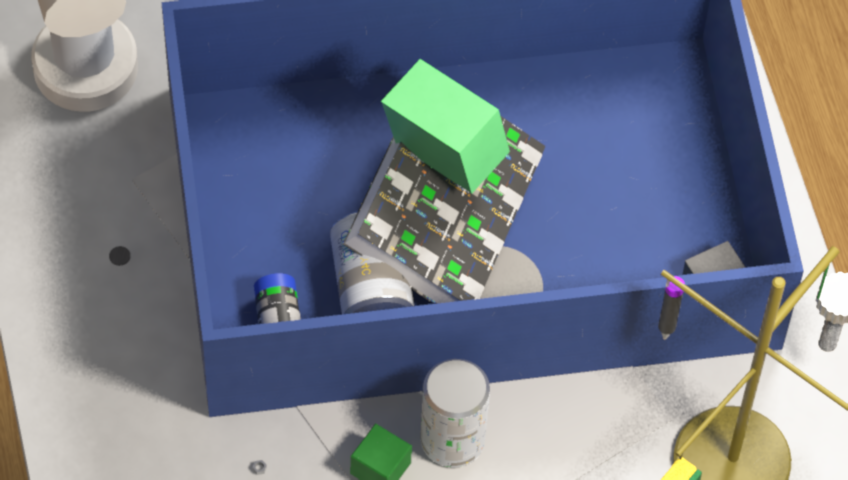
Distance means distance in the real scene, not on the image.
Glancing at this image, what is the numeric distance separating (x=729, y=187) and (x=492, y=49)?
299 mm

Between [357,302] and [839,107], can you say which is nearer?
[357,302]

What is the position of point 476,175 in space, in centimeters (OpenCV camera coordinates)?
(5.4, -6.6, 315.6)

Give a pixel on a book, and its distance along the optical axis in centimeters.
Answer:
(442, 219), 319.2 centimeters

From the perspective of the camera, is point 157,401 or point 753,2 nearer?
point 157,401

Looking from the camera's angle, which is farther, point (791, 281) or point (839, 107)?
point (839, 107)

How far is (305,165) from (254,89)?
0.364 ft

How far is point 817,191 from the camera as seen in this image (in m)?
4.346

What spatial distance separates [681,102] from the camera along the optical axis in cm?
335.9

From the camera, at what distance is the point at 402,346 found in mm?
3085

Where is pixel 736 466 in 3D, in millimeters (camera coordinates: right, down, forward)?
(317, 230, 3134)

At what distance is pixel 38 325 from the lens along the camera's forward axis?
3.209 m

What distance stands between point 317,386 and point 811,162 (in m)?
1.421

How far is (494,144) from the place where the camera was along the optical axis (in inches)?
124.04

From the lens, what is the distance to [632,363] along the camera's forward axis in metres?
3.194

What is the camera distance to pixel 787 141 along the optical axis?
10.962 feet

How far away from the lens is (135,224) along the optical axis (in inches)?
128.77

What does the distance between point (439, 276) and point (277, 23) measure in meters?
0.327

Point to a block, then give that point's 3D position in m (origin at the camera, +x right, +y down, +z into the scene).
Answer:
(446, 126), at (0.023, -0.115, 3.115)
